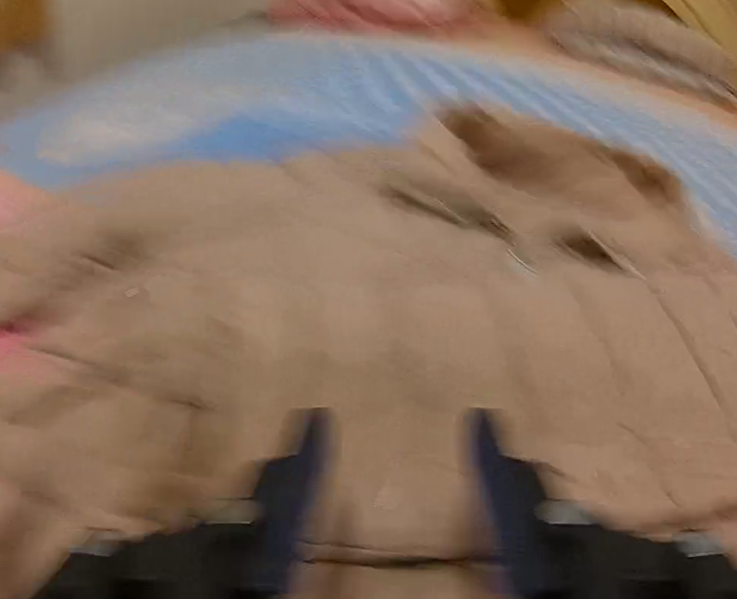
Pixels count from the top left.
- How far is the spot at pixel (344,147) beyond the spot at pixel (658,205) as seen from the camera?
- 8.7 cm
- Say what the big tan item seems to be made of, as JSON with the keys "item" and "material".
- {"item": "big tan item", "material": "fabric"}
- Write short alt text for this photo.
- Blurry gripper view of tan cloth on blue
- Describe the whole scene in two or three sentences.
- A blurry view from above shows a large tan piece of fabric, possibly a garment, spread over a light blue surface. Two dark gripper fingers reach in from the bottom edge. Bits of pink show at the left and at the top, with other indistinct items in the background.
